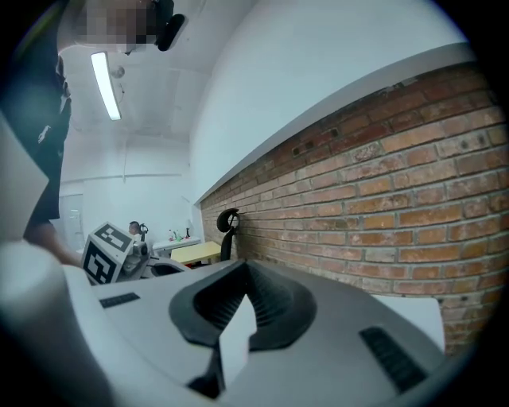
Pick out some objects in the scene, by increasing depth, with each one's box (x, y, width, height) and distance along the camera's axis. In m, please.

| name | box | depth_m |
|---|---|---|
| black office chair | [216, 208, 23, 53] | 0.753 |
| yellow table | [171, 242, 50, 22] | 1.138 |

